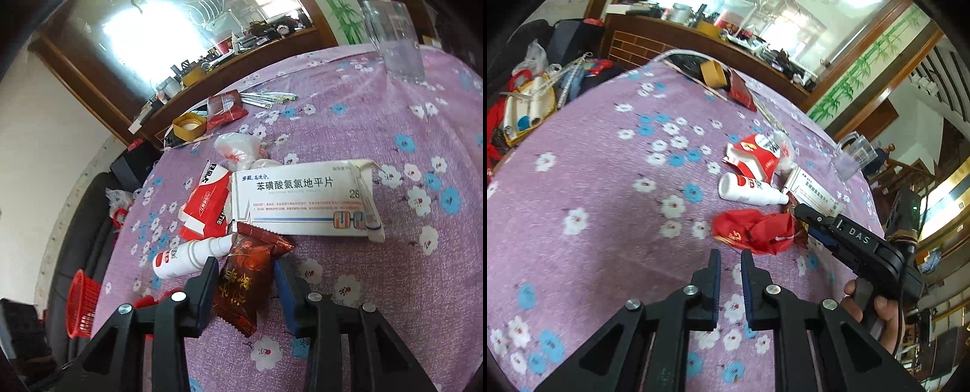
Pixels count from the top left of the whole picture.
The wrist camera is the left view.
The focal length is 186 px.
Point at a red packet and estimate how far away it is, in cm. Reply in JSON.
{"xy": [225, 107], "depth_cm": 34.1}
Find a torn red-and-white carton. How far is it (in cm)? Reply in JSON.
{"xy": [209, 208], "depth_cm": 18.1}
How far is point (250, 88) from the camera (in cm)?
40.3
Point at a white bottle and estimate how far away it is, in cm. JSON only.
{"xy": [193, 256], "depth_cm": 15.5}
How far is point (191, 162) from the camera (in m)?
0.32
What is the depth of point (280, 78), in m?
0.36
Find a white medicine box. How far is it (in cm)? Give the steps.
Location: (305, 199)
Endpoints: (306, 162), (308, 235)
Span in the image = √((308 − 306)² + (235 − 162)²) = 73 px
Actual span ≈ 5.0 cm
Depth = focal length × actual span ÷ span in the image = 186 × 5.0 ÷ 73 = 12.7 cm
